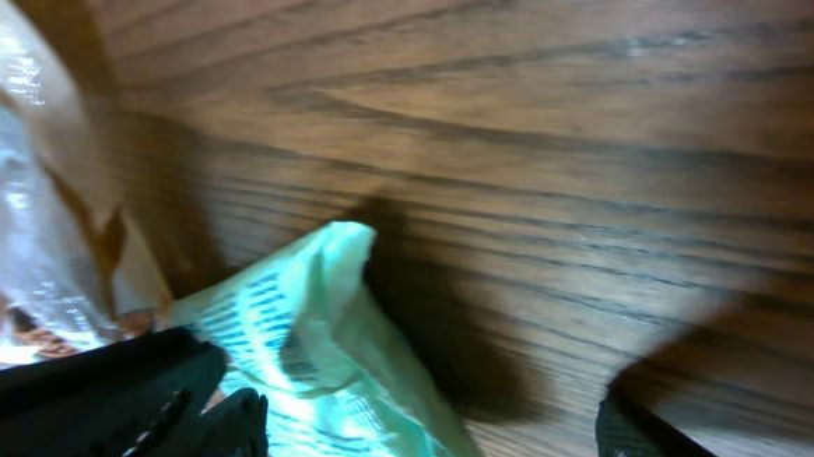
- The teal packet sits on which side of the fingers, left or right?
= left
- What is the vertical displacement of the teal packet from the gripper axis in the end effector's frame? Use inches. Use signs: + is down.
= 0.5
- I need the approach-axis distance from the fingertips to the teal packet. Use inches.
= 0.3
